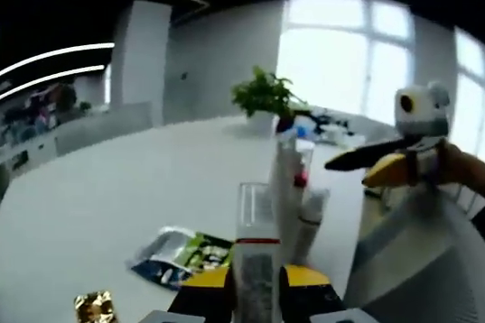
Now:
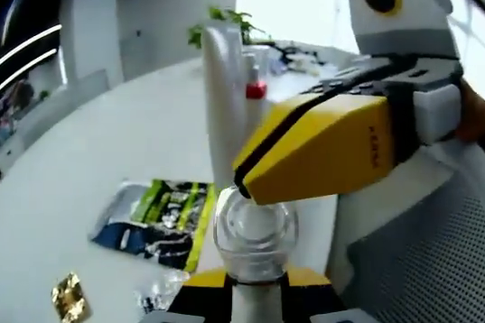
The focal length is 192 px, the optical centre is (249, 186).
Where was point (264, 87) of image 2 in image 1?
[306, 178]
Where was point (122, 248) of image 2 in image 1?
[162, 283]
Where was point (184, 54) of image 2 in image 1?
[226, 109]
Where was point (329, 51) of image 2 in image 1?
[358, 120]
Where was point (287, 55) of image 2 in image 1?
[321, 125]
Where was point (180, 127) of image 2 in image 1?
[222, 188]
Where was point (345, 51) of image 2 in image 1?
[373, 120]
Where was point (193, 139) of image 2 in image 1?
[234, 202]
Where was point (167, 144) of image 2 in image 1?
[210, 202]
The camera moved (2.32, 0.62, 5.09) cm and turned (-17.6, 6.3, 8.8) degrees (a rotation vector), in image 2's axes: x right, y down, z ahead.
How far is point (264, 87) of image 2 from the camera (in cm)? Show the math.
Match in image 1: (306, 178)
Lens distortion: too large to triangulate
Depth ≈ 16.0 cm
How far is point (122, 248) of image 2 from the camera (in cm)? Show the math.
Match in image 1: (162, 283)
Lens distortion: too large to triangulate
Depth ≈ 17.1 cm
